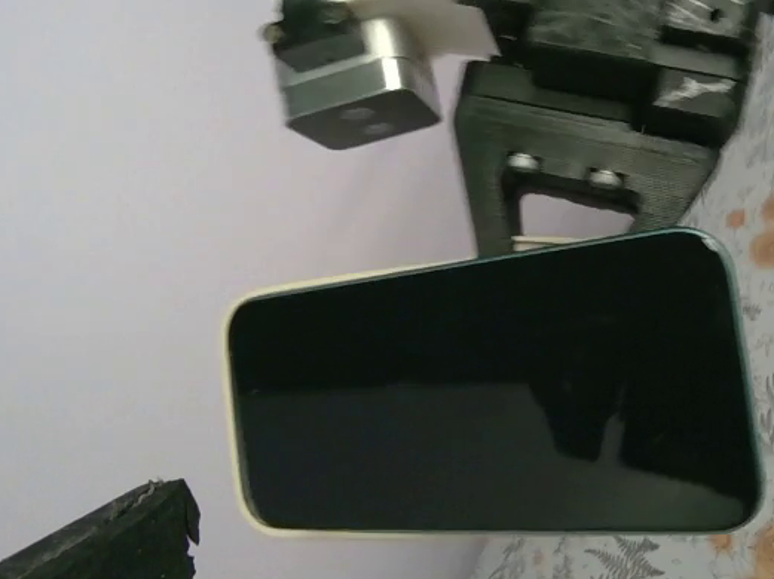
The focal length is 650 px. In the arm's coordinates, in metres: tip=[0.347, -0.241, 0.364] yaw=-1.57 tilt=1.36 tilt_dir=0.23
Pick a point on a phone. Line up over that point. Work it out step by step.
Phone: at (490, 383)
Going straight down, the gripper lands: below the image
Offset right in the image: about -0.031 m
Offset up in the image: about 0.057 m
Image right, in the arm's axes = (cos(yaw), sin(yaw)) = (cos(-1.57), sin(-1.57)) = (0.001, -1.000)
Image up, in the arm's axes = (-sin(yaw), cos(yaw)) = (1.000, 0.001)
Move = offset right * image right + offset up * image up = -0.031 * (0.001, -1.000) + 0.057 * (1.000, 0.001) = (0.057, 0.031) m
Target = tip + move = (0.347, -0.241) + (0.057, 0.031) = (0.404, -0.210) m
Distance to move = sqrt(0.057^2 + 0.031^2) = 0.065 m
Already lined up (within 0.02 m)? 0.065 >= 0.02, so no
